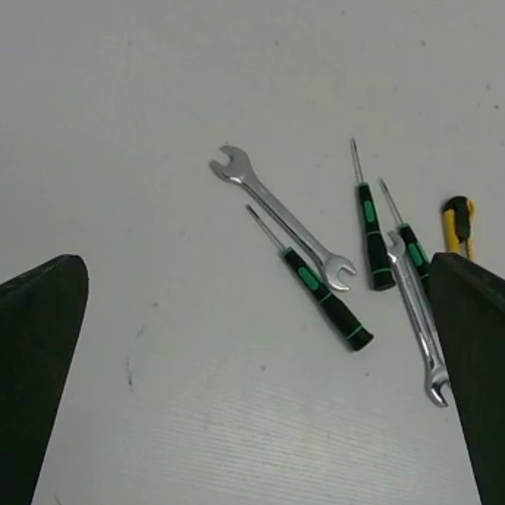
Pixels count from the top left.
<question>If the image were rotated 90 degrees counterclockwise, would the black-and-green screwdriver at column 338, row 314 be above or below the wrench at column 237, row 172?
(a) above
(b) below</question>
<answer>(a) above</answer>
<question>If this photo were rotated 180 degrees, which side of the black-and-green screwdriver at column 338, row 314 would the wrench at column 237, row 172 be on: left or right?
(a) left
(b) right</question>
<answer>(b) right</answer>
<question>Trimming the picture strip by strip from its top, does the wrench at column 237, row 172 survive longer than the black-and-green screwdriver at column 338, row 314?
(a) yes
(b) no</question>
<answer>(b) no</answer>
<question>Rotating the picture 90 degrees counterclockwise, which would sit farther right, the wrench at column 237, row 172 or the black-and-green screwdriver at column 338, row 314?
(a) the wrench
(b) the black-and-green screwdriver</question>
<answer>(b) the black-and-green screwdriver</answer>
